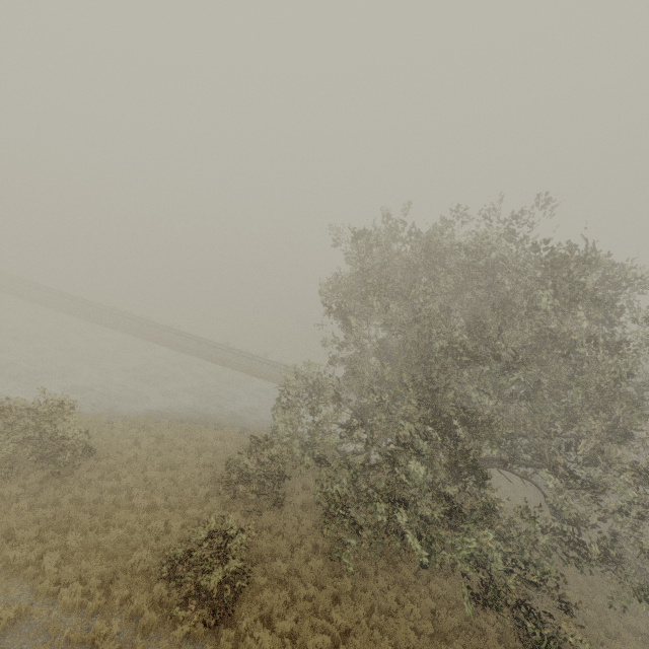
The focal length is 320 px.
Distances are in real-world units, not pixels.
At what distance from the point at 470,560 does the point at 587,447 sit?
5.41 meters

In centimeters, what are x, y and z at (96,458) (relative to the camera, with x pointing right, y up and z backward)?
(-1055, -622, -1503)

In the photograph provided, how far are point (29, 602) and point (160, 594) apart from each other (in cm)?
329

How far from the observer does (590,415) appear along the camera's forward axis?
36.2ft

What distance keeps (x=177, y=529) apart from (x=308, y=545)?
535cm

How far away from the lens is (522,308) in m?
10.8

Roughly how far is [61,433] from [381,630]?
1388 centimetres

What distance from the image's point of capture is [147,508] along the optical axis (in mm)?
13289

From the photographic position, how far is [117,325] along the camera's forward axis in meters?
33.6

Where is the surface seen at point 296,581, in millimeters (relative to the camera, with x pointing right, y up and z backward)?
(-992, -9141, -11539)

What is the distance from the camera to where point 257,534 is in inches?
521

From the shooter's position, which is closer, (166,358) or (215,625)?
(215,625)

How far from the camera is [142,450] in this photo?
15773 millimetres

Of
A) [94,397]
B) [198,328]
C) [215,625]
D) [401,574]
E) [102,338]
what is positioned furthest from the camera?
[198,328]

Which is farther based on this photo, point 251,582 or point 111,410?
point 111,410

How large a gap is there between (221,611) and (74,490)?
7669 millimetres

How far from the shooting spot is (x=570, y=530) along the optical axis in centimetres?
1180

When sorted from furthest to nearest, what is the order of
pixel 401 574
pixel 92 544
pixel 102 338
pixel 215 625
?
pixel 102 338
pixel 401 574
pixel 92 544
pixel 215 625

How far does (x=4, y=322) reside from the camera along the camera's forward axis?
27.0 metres

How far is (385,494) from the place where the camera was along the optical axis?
10.7 metres

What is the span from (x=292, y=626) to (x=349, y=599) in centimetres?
267

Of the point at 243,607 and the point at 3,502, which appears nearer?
the point at 243,607
